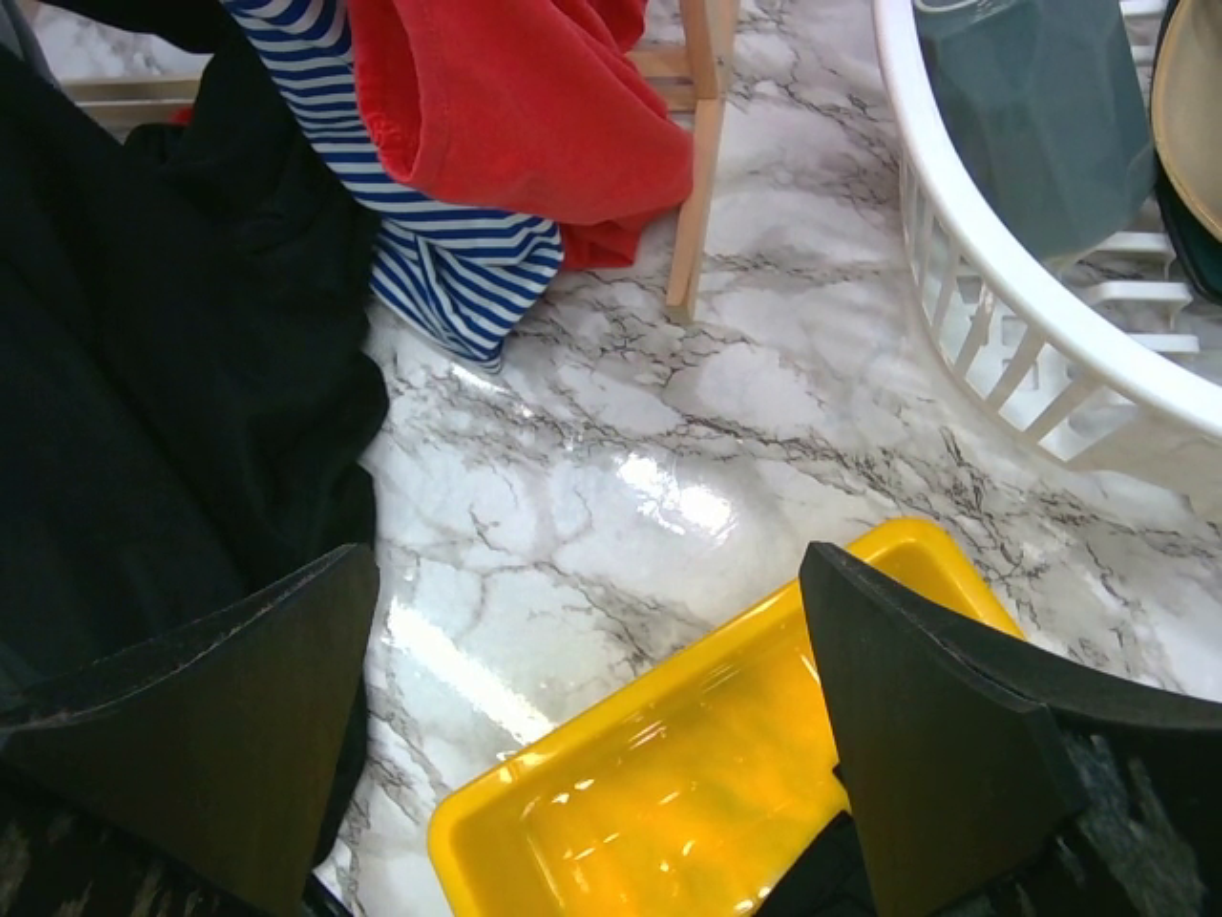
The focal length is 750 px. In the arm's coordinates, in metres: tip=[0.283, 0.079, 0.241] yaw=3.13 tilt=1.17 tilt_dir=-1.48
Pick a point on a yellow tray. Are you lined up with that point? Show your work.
Yellow tray: pixel (673, 801)
Spot straight below the gripper: (717, 633)
Error right in the picture ≈ -0.024 m
Error up in the picture ≈ -0.075 m
Picture right, in the arm's axes = (cos(yaw), sin(yaw)) = (cos(3.13), sin(3.13)) = (-1.000, 0.012)
Picture up, in the arm's axes = (-sin(yaw), cos(yaw)) = (-0.012, -1.000)
Move = error right · picture right + error up · picture up = -0.024 · (-1.000, 0.012) + (-0.075) · (-0.012, -1.000) = (0.025, 0.075) m
Goal = tip + move = (0.283, 0.079) + (0.025, 0.075) = (0.308, 0.154) m
Distance to move = √(0.025² + 0.075²) = 0.079 m
Lined up (within 0.02 m)? 0.079 ≥ 0.02, so no
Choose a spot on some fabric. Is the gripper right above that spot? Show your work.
Fabric: pixel (499, 104)
Spot straight below the gripper: (717, 633)
Error right in the picture ≈ -0.042 m
Error up in the picture ≈ 0.160 m
Picture right, in the arm's axes = (cos(yaw), sin(yaw)) = (cos(3.13), sin(3.13)) = (-1.000, 0.012)
Picture up, in the arm's axes = (-sin(yaw), cos(yaw)) = (-0.012, -1.000)
Move = error right · picture right + error up · picture up = -0.042 · (-1.000, 0.012) + 0.160 · (-0.012, -1.000) = (0.040, -0.161) m
Goal = tip + move = (0.283, 0.079) + (0.040, -0.161) = (0.323, -0.082) m
Distance to move = √(0.040² + (-0.161)²) = 0.166 m
Lined up (within 0.02 m)? 0.166 ≥ 0.02, so no
